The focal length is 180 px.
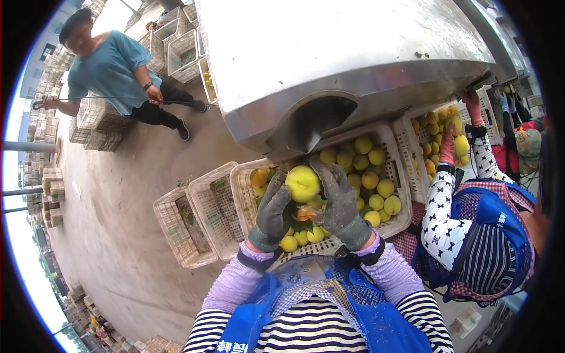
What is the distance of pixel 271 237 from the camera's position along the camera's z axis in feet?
1.01

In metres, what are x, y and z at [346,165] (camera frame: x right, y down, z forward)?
(0.229, -0.033, 0.575)

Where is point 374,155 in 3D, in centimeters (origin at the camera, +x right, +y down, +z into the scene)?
(32.9, -6.6, 55.3)

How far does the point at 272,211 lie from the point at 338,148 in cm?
41.3

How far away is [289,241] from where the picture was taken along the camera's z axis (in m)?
0.59

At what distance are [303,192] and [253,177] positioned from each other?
0.33 metres

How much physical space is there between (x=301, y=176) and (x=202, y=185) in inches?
40.70

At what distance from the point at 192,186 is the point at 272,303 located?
94.6cm

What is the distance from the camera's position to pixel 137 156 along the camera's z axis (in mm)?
1720

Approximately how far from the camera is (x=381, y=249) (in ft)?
0.93

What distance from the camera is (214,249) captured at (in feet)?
3.32

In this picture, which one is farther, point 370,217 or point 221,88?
point 370,217

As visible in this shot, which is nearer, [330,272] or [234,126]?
[234,126]

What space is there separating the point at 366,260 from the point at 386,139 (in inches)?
16.47

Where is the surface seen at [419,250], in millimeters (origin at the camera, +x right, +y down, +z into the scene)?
(421, 227, 380)

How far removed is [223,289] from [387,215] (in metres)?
0.56

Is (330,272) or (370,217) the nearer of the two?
(330,272)

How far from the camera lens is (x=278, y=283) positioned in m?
0.36

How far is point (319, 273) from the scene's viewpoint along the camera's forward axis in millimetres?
346

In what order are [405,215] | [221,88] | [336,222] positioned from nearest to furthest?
1. [221,88]
2. [336,222]
3. [405,215]

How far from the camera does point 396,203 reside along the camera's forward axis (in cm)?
48.8

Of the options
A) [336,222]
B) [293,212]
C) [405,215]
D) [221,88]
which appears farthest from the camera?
[405,215]

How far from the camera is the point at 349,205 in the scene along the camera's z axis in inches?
10.95
